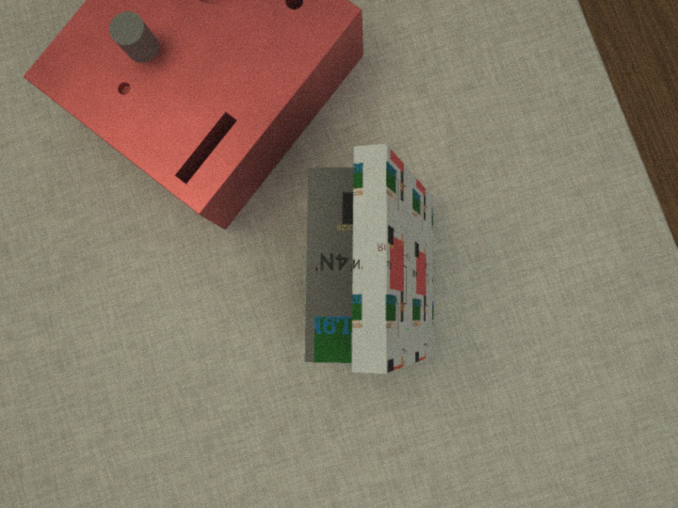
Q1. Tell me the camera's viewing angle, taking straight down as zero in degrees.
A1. about 7 degrees

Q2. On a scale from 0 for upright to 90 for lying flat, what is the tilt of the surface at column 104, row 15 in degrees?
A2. about 90 degrees

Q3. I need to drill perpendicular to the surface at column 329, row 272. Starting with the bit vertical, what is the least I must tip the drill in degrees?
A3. about 0 degrees

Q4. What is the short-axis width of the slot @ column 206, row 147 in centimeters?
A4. about 1 cm

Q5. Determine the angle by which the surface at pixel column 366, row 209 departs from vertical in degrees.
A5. about 74 degrees

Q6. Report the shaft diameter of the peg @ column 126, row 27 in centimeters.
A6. about 2 cm

